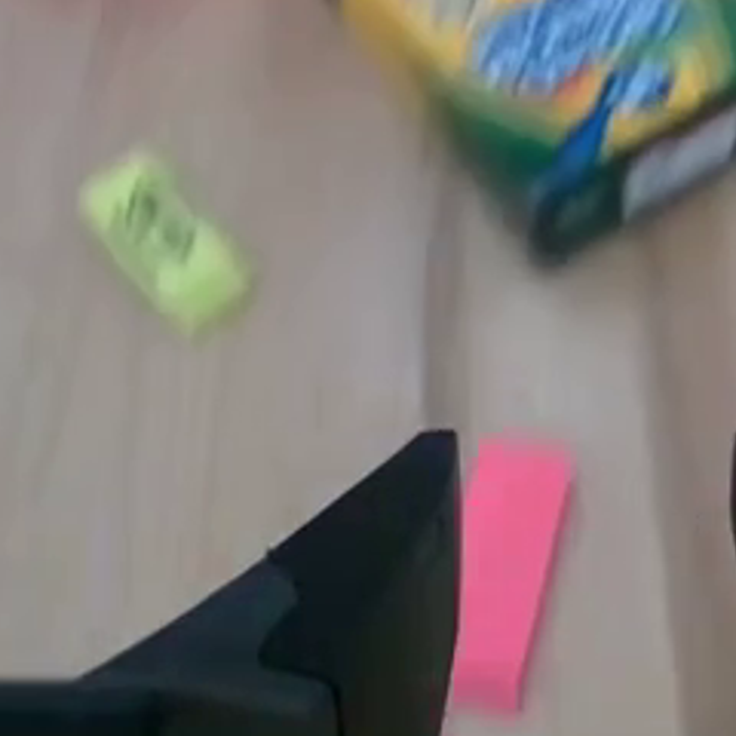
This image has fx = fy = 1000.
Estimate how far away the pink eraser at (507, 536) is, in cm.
18.8
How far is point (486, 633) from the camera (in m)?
0.183
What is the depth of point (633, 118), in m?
0.211
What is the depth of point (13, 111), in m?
0.264
